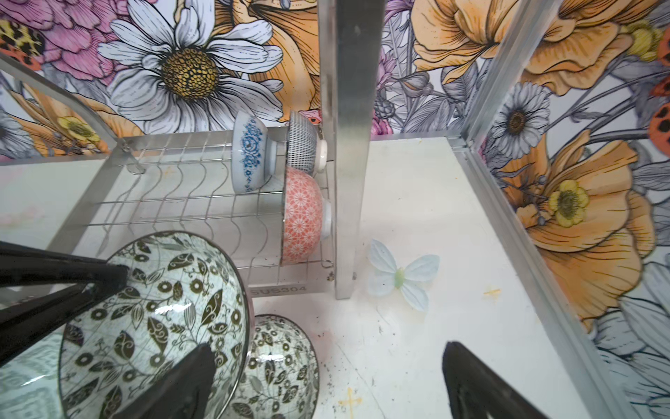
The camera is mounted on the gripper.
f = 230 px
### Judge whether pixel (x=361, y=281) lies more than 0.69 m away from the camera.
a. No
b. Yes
a. No

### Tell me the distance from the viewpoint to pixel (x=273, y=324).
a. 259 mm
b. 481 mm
a. 259 mm

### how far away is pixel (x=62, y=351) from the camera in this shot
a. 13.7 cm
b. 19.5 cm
a. 13.7 cm

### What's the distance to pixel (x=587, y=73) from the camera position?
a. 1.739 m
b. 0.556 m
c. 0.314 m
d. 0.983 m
c. 0.314 m

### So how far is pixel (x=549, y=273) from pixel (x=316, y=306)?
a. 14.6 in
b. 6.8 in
a. 14.6 in

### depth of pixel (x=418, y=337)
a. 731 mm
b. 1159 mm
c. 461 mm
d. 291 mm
d. 291 mm

